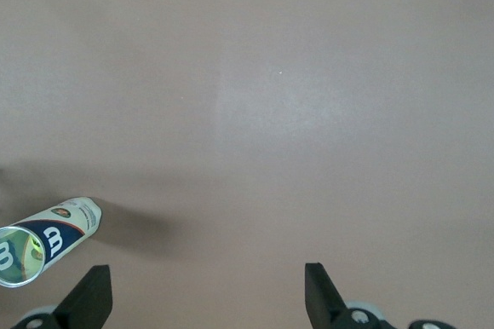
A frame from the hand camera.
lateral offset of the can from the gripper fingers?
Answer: Left by 28.3 centimeters.
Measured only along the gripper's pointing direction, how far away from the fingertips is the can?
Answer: 29.0 centimeters.
